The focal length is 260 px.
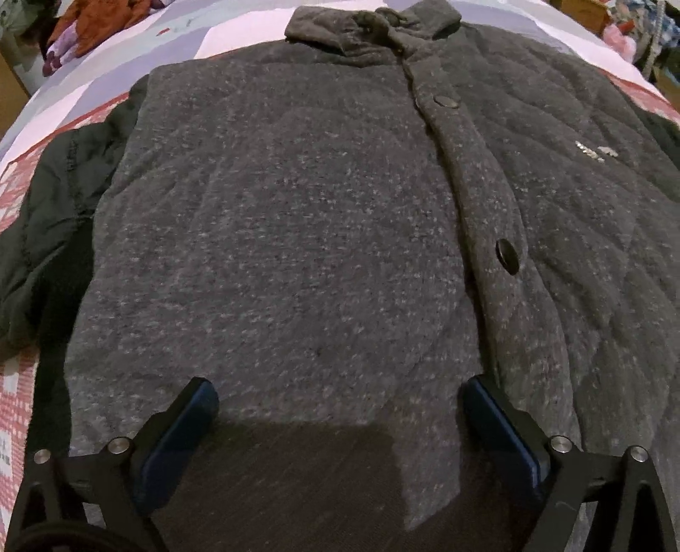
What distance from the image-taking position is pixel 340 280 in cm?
10.7

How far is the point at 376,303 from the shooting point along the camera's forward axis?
0.103 metres

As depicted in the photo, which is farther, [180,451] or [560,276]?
[560,276]

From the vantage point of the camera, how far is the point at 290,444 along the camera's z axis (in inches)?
3.15

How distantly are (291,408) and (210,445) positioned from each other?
3.4 cm

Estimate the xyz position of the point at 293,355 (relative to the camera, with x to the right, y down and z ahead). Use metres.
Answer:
(-0.015, 0.027, 0.095)

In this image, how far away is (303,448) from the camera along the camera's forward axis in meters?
0.080

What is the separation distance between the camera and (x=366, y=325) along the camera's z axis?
99mm

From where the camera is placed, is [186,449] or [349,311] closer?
[186,449]

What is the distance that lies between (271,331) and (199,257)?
46 mm

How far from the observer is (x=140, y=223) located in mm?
108

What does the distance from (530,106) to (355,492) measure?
0.356 m

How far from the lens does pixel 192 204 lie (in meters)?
0.115

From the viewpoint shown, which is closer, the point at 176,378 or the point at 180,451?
the point at 180,451

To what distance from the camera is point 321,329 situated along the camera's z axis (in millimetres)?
99

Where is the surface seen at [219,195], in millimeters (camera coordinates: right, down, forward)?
(-56, -42, 118)
